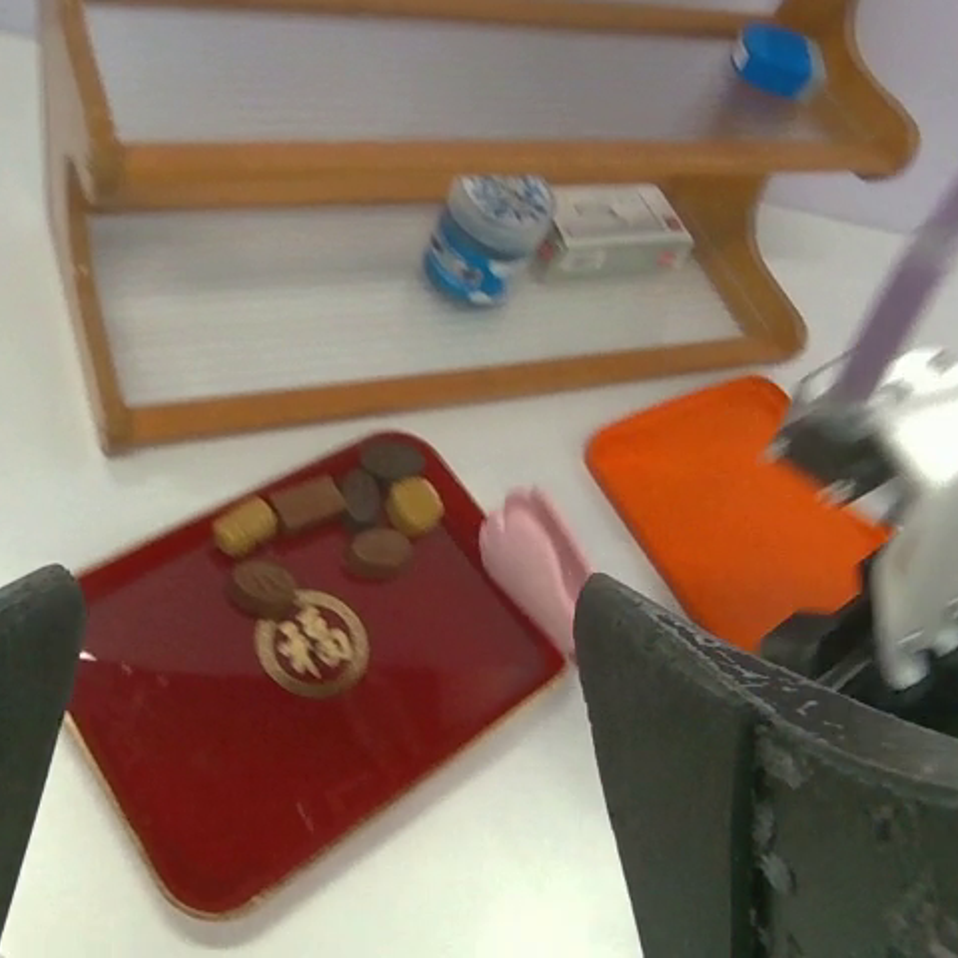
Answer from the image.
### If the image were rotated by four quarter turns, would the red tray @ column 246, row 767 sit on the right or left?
left

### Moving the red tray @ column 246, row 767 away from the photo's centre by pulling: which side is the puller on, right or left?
left

